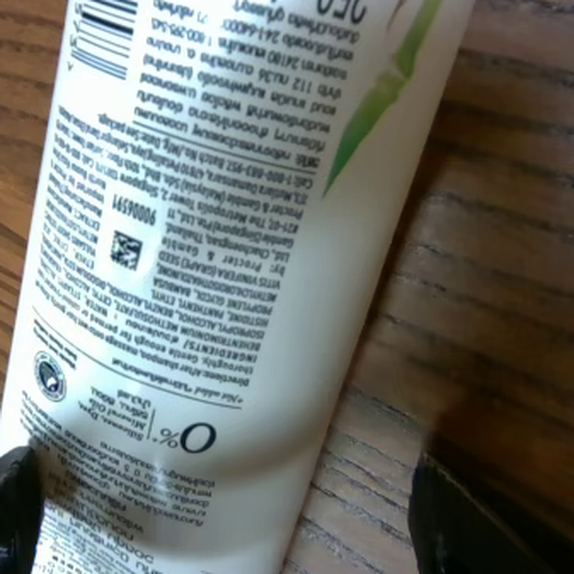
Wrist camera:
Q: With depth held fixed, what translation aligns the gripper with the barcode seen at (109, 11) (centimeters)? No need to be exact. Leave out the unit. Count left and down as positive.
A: 1, -7
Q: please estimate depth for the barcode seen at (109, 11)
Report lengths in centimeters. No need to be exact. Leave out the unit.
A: 6
